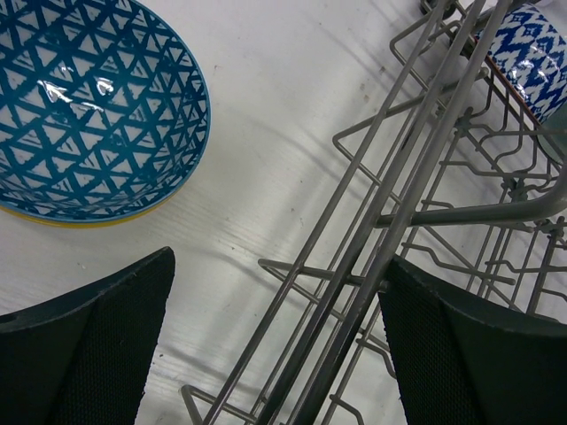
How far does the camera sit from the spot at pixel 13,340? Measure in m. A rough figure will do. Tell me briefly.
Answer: Approximately 0.06 m.
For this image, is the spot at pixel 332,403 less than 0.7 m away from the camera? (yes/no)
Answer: yes
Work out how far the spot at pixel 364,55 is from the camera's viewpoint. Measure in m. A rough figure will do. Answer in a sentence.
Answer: The spot at pixel 364,55 sits about 0.32 m away.
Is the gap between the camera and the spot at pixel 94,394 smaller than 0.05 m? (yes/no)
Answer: no
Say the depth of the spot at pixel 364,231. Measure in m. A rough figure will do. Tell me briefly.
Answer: Roughly 0.15 m.
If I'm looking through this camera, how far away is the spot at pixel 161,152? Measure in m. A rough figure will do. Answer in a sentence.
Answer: It's 0.21 m away.
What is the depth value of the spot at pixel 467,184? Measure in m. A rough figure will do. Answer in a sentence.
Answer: I'd estimate 0.37 m.
